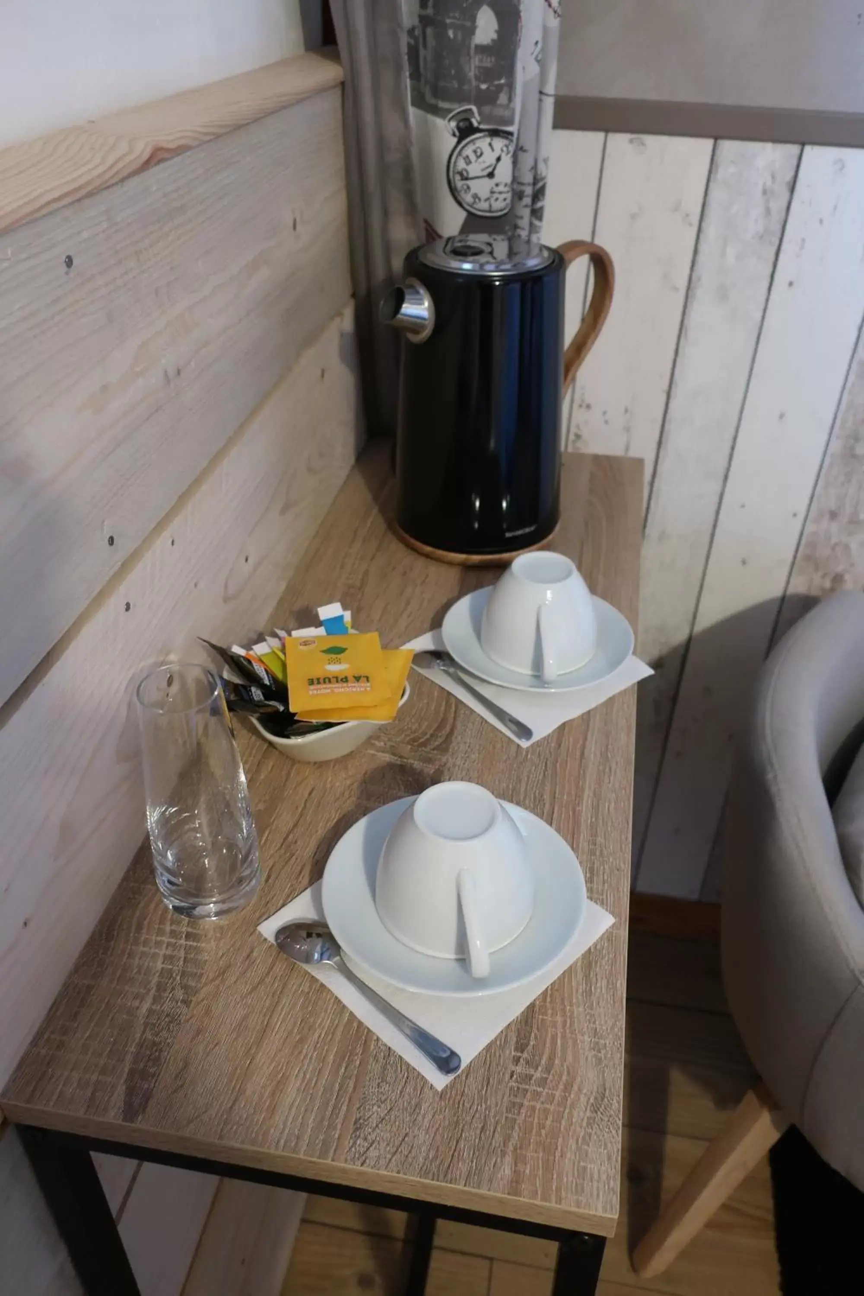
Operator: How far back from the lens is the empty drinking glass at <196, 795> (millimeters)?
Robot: 777 mm
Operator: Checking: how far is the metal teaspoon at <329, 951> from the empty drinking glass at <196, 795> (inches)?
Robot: 5.0 in
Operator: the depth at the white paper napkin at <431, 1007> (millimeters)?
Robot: 697 mm
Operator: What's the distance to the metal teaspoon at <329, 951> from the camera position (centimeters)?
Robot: 72.1 cm
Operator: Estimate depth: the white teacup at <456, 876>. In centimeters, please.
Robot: 68.7 cm
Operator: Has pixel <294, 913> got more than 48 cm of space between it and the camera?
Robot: yep
